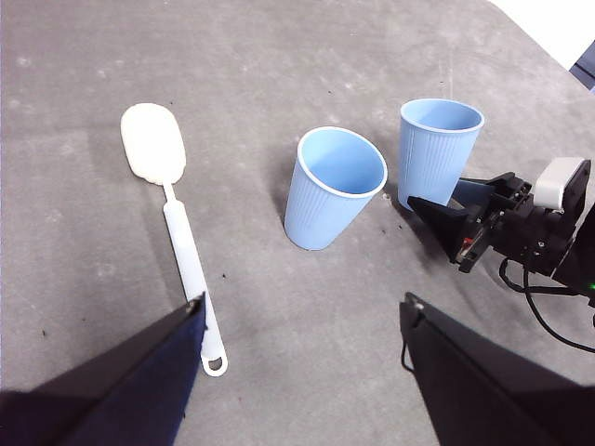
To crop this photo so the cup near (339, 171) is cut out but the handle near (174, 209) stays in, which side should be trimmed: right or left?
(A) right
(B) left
A

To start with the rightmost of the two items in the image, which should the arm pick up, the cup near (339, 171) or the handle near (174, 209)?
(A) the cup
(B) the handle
A

